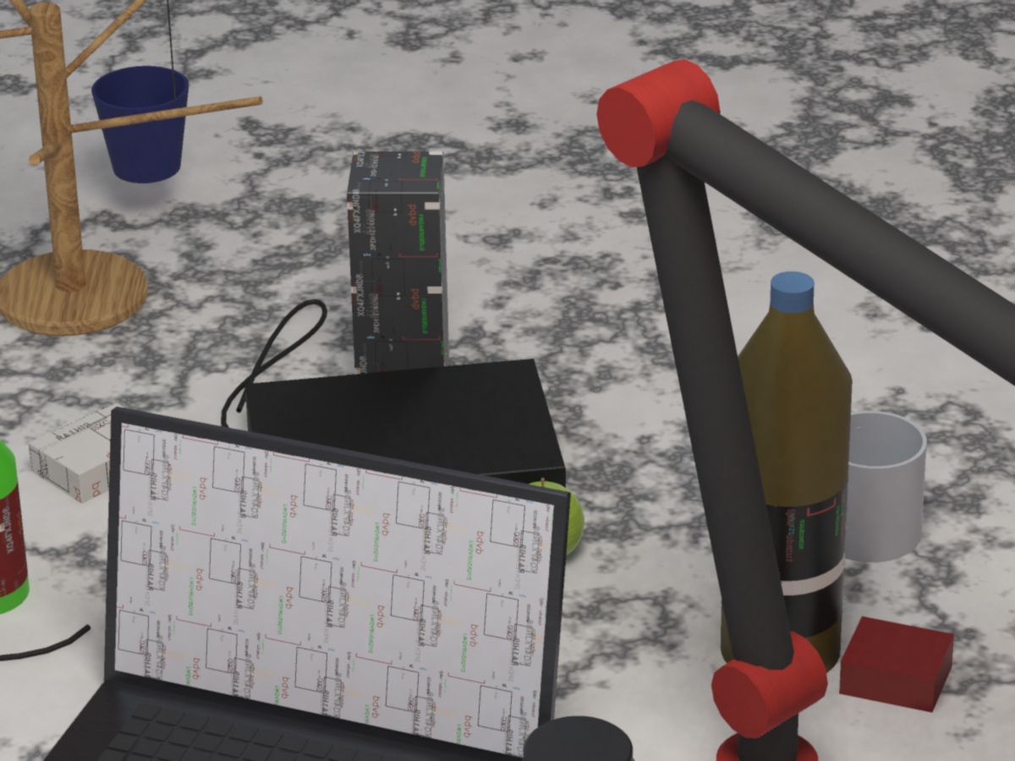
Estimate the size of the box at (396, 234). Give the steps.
Real span: about 17.9 cm
Opposite edges: (394, 151), (400, 369)
Span in the image = sqrt((400 - 394)^2 + (369 - 151)^2) = 218 px
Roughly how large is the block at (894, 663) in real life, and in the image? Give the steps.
Real span: about 7.7 cm
Opposite edges: (844, 653), (948, 674)
Span in the image = sqrt((948 - 844)^2 + (674 - 653)^2) = 106 px
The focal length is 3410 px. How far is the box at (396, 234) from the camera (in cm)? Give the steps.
Distance = focal length * real span / span in the image = 3410 * 17.9 / 218 = 280.0 cm
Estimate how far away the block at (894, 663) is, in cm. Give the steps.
Distance = focal length * real span / span in the image = 3410 * 7.7 / 106 = 247.7 cm
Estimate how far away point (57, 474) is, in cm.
268.8
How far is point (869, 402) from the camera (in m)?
2.789
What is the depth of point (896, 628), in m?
2.470
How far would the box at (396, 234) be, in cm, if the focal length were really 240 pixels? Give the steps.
Distance = focal length * real span / span in the image = 240 * 17.9 / 218 = 19.7 cm
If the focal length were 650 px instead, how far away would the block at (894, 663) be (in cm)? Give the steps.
Distance = focal length * real span / span in the image = 650 * 7.7 / 106 = 47.2 cm
